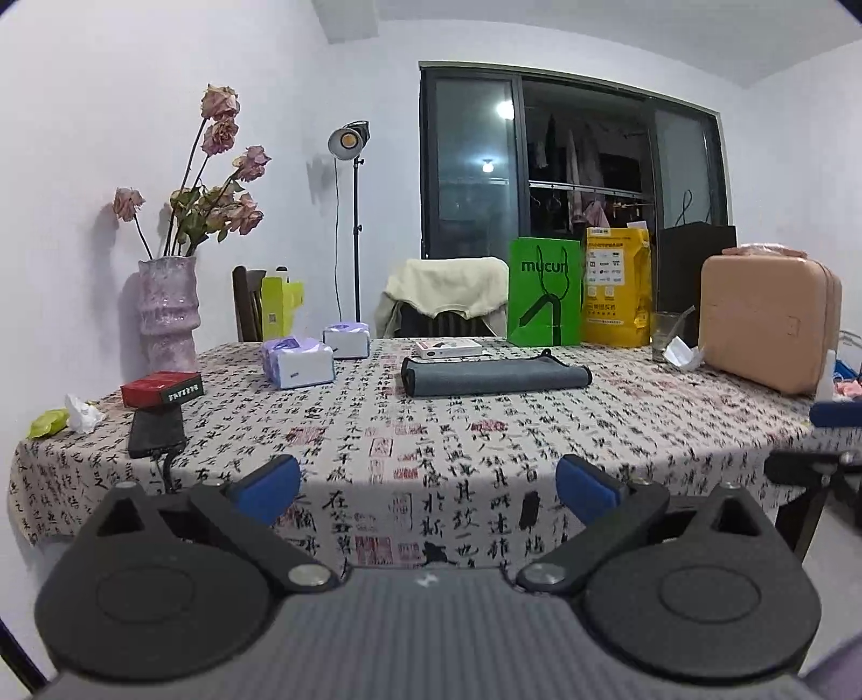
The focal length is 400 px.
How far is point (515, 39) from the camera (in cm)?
202.7
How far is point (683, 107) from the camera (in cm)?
218.4
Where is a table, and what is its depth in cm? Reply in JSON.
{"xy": [377, 511], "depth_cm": 34.6}
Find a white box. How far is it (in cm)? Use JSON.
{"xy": [449, 349], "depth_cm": 85.3}
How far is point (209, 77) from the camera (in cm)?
79.9
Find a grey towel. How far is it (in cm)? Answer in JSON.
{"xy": [493, 374], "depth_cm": 59.5}
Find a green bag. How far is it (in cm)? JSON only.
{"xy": [544, 293], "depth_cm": 95.3}
